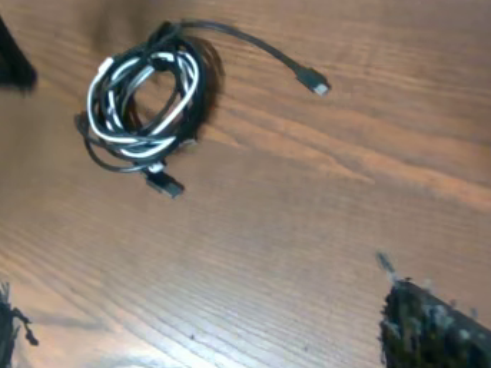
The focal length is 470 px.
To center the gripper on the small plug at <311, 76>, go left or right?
Right.
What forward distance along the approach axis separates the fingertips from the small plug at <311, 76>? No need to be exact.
306 mm.
